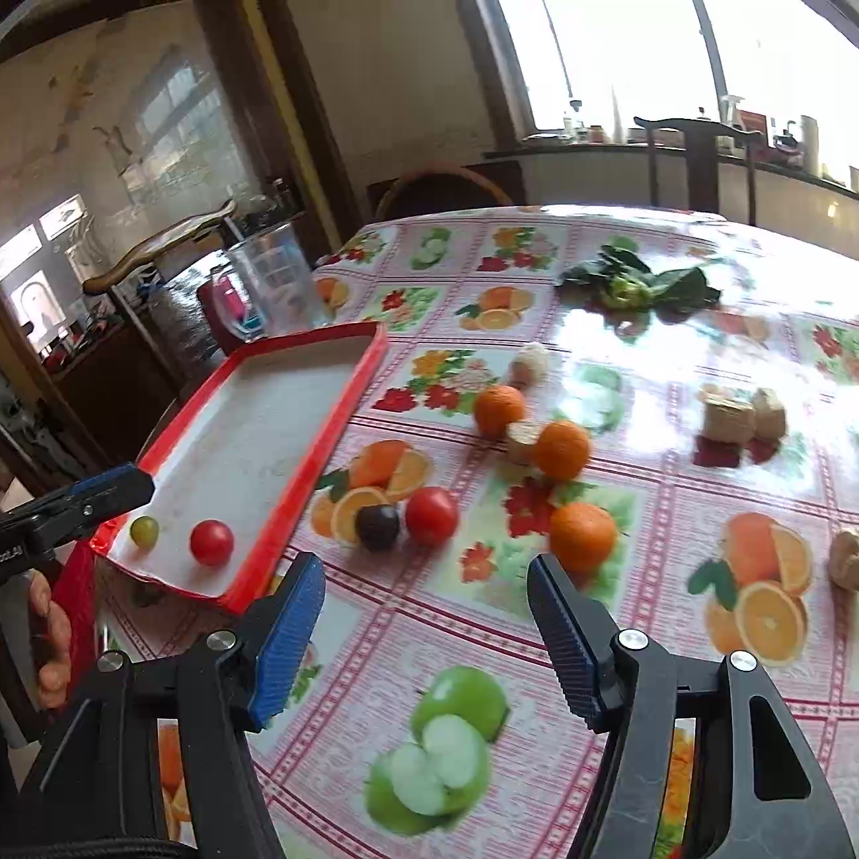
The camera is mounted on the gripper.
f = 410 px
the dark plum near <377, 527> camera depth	22cm.
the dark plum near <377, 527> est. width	3cm.
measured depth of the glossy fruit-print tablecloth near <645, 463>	23cm.
